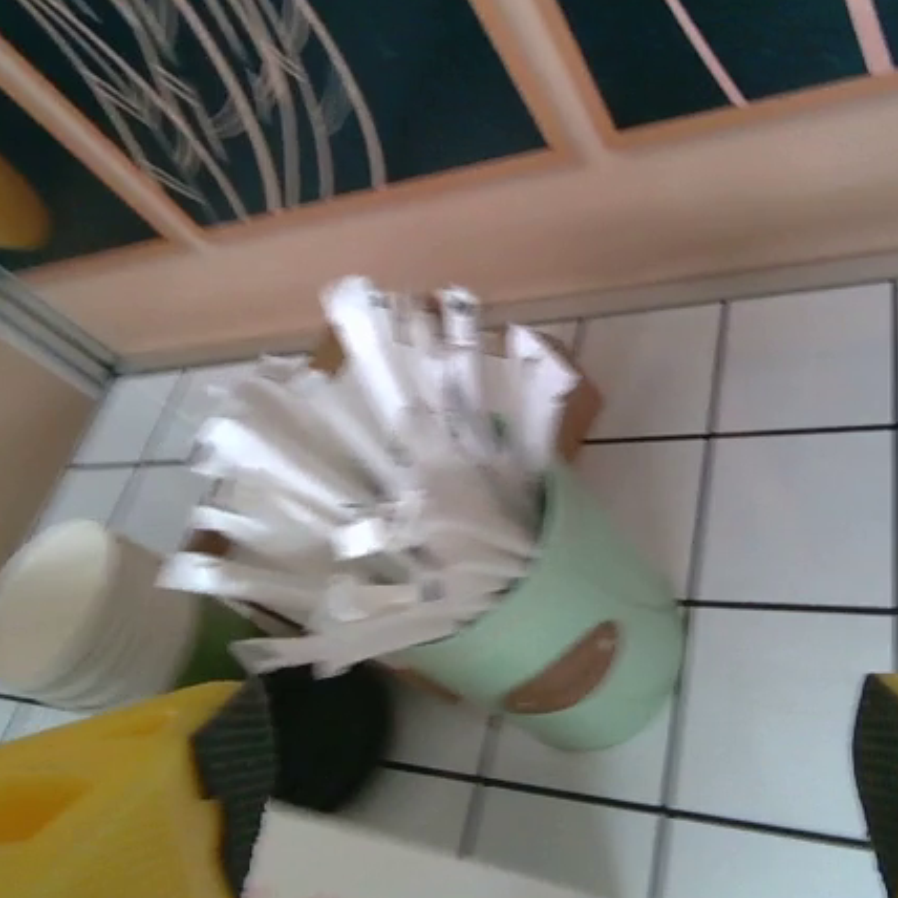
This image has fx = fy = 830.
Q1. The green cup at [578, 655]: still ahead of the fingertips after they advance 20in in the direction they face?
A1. no

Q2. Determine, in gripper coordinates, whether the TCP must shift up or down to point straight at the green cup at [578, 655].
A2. down

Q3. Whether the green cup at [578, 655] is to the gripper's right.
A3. yes

